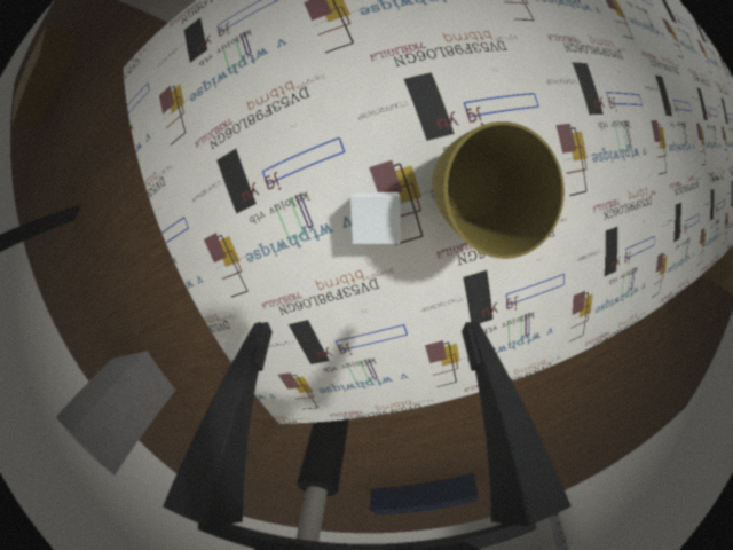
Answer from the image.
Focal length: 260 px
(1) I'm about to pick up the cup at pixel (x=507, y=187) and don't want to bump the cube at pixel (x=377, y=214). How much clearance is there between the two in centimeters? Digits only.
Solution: 2.3
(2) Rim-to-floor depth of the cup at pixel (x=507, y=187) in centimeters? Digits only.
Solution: 7.6
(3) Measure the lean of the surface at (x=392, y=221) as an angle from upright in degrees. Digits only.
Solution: 90
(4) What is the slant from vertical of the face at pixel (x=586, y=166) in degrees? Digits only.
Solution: 90
